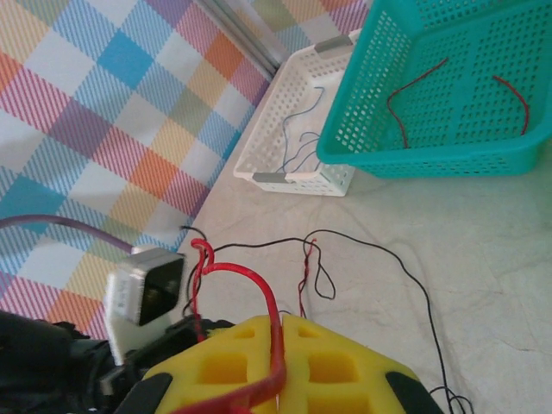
Where along the depth axis is the spot at 279,161, counting from the camera?
Around 67.6 centimetres
Along the viewing direction, how far away is the spot at 176,199?
Around 82.8 centimetres
What's the distance to the spot at 121,365 from the camera position?
Around 23.0 centimetres
Camera distance of the spot at 360,109?
Around 50.1 centimetres
I'd like to know the distance between the spot at 176,199 and the spot at 100,148.
Around 20.5 centimetres
Report the depth value at the spot at 93,356.
Around 25.7 centimetres
How far is the spot at 530,323 from me, looking through this camera?
Around 31.1 centimetres
